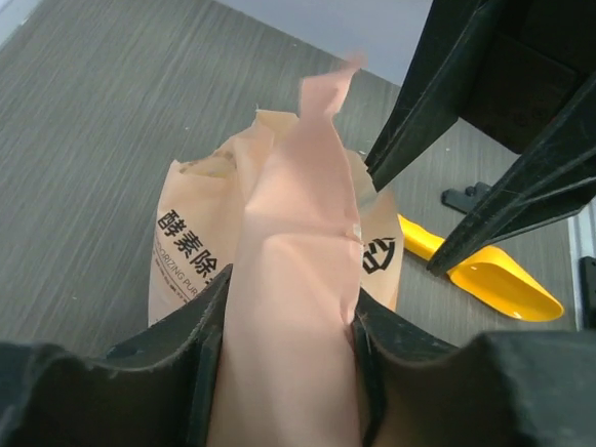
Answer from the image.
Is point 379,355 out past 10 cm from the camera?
No.
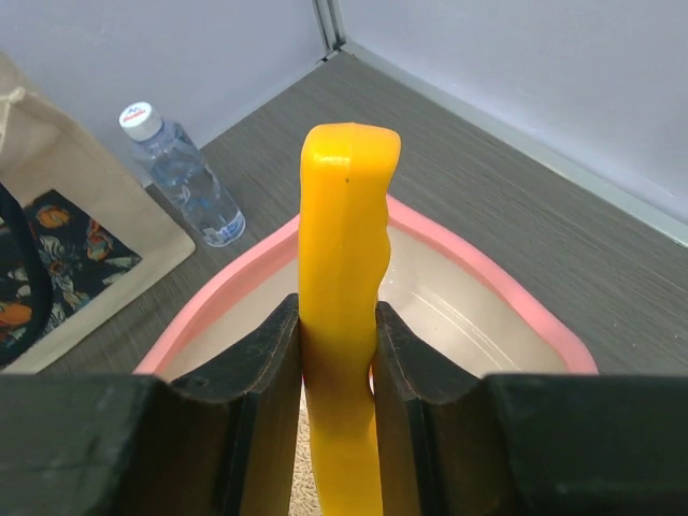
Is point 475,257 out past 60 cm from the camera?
No.
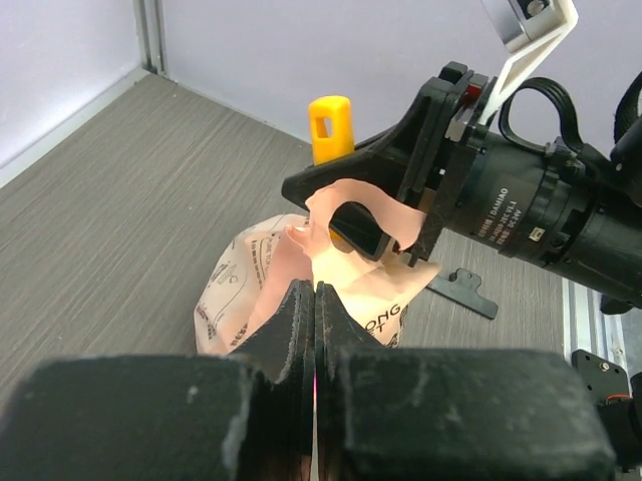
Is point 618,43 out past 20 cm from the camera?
Yes.
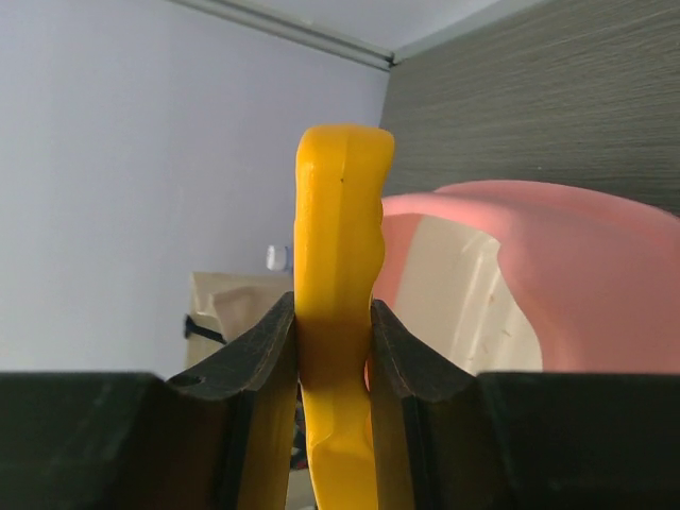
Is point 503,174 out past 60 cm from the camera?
No.
